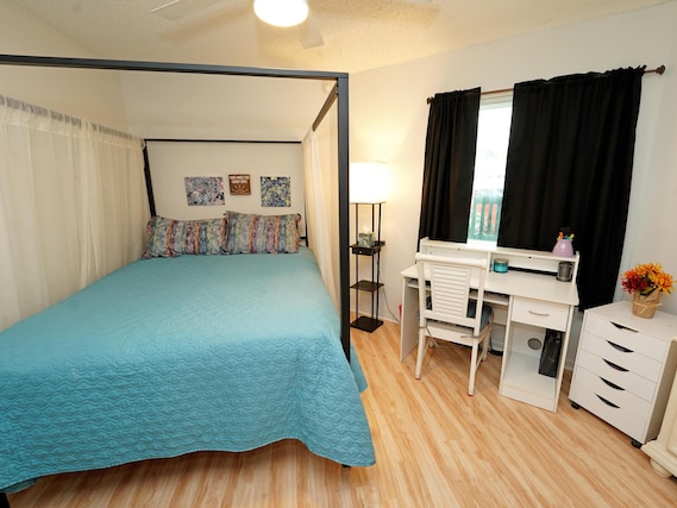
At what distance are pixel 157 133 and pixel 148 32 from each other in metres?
1.07

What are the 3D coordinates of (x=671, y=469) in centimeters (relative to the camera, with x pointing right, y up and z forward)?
(156, -101, 135)

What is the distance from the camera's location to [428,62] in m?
2.52

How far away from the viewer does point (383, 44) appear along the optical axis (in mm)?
2331

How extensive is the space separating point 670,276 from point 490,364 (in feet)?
4.12

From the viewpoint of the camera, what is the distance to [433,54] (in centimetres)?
247

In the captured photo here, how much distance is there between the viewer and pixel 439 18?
1936 mm

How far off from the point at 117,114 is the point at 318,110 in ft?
6.17

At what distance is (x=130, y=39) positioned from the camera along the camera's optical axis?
2340 mm

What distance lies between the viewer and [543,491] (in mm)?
1364

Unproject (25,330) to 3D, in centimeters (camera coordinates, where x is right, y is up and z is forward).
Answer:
(-142, -35, 144)

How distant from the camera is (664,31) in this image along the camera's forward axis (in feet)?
5.60

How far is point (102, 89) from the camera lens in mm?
2723

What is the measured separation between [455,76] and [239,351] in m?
2.55

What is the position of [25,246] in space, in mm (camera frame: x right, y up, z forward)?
(-1761, 40, 1790)

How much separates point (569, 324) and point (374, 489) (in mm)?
1413

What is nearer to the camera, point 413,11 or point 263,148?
point 413,11

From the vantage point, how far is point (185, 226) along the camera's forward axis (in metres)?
2.95

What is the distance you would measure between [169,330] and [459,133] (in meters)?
2.39

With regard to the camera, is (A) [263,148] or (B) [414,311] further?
(A) [263,148]

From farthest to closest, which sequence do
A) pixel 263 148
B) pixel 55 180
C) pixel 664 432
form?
pixel 263 148 → pixel 55 180 → pixel 664 432

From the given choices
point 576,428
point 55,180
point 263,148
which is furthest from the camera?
point 263,148
